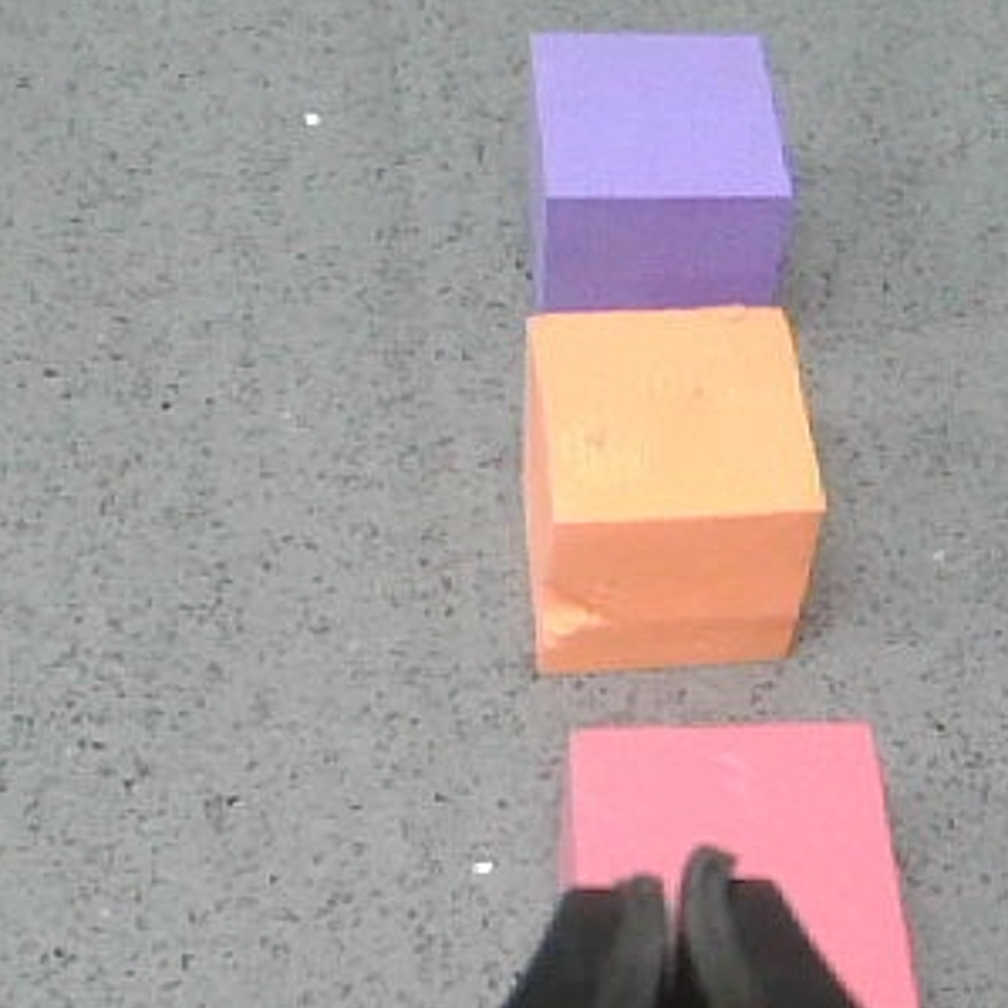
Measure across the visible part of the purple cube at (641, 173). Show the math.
True span ≈ 6.2 cm
Opposite edges: (534, 173), (787, 173)
Apparent span = 787 - 534 = 253 px
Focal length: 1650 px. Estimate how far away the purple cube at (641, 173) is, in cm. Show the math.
Distance from the camera = focal length * true span / apparent span = 1650 * 6.2 / 253 = 40.4 cm
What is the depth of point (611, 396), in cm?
36.0
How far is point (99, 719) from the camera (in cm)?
37.5
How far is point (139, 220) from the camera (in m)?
0.46
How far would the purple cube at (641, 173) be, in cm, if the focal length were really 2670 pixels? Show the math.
Distance from the camera = focal length * true span / apparent span = 2670 * 6.2 / 253 = 65.4 cm
